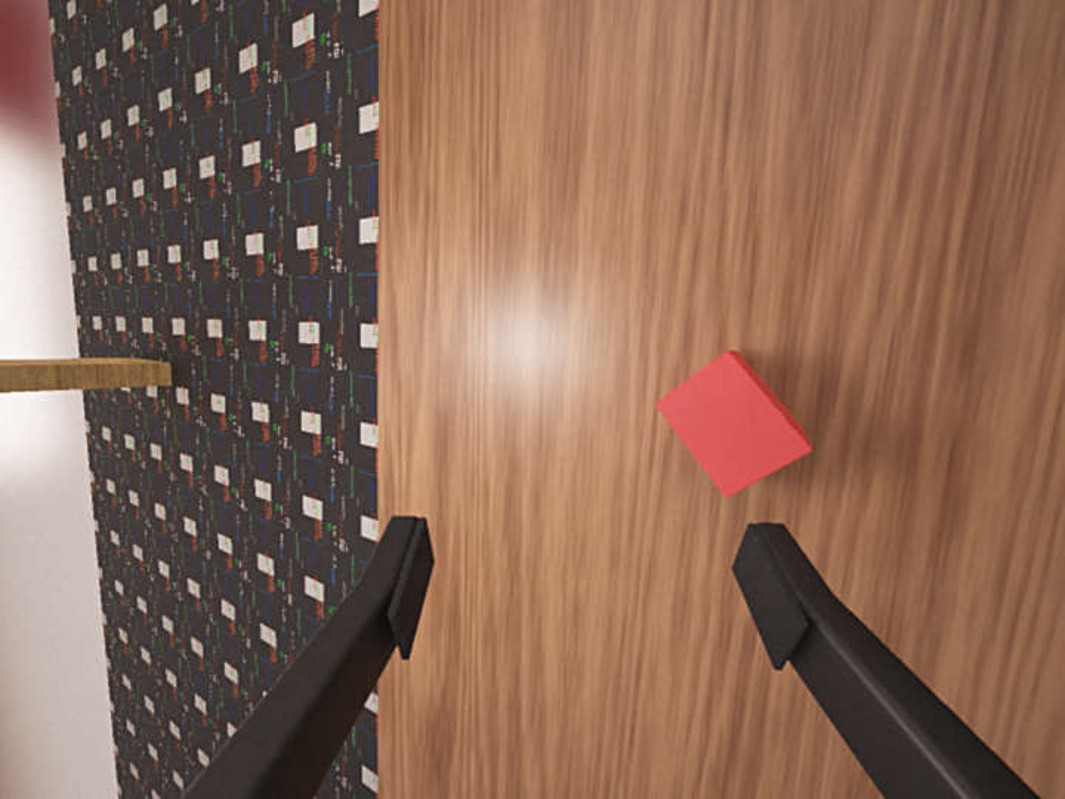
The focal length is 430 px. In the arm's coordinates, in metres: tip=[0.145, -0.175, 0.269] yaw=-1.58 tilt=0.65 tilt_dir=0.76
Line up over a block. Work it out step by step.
Block: at (734, 423)
Where the gripper would land, going straight down: (695, 432)
Gap right in the image ≈ 0.030 m
Gap up in the image ≈ 0.018 m
Image right, in the arm's axes = (cos(yaw), sin(yaw)) = (cos(-1.58), sin(-1.58)) = (-0.009, -1.000)
Image up, in the arm's axes = (-sin(yaw), cos(yaw)) = (1.000, -0.009)
Move = gap right · image right + gap up · image up = 0.030 · (-0.009, -1.000) + 0.018 · (1.000, -0.009) = (0.018, -0.030) m
Target = tip + move = (0.145, -0.175) + (0.018, -0.030) = (0.163, -0.205) m
Distance to move = √(0.018² + (-0.030)²) = 0.035 m
Lined up before moving (within 0.02 m)? 0.035 ≥ 0.02, so no
